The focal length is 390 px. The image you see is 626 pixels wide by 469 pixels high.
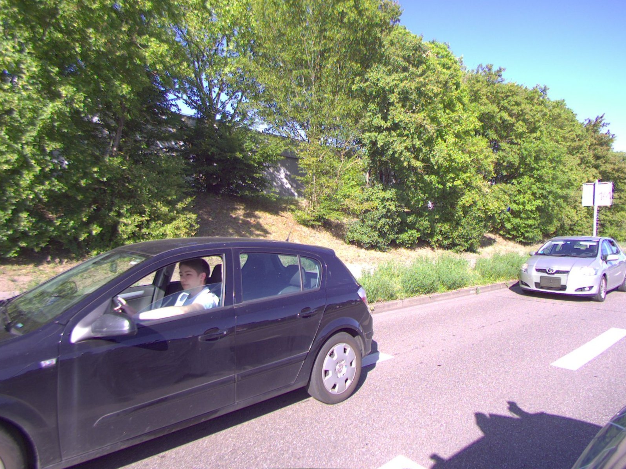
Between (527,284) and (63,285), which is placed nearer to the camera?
(63,285)

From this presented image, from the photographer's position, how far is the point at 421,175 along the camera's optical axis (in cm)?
1603

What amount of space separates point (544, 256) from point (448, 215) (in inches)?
355

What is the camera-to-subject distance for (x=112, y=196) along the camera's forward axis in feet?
34.7

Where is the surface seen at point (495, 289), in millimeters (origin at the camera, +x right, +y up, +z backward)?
(4995, -1444, -10728)

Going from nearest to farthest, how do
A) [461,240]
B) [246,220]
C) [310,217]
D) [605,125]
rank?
[246,220], [310,217], [461,240], [605,125]

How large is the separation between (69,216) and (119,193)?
2.13m

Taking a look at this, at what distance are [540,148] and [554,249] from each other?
14.5 m

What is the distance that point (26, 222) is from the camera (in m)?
7.66

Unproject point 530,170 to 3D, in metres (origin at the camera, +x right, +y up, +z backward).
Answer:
(13.55, 3.83, -24.30)

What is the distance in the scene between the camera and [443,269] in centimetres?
955

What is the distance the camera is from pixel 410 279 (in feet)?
28.3

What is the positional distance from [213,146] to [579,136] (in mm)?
31016

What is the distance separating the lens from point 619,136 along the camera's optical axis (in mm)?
35085

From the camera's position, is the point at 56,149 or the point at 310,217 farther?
the point at 310,217

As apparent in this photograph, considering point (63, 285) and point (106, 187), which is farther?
point (106, 187)

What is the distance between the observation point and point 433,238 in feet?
59.5

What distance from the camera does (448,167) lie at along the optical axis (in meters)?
15.7

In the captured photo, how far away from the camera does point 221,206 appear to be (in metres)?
14.5

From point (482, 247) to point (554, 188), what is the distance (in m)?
6.94

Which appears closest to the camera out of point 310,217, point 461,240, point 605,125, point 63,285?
point 63,285

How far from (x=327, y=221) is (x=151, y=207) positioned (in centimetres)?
847

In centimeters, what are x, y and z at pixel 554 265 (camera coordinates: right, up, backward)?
(577, -71, -936)
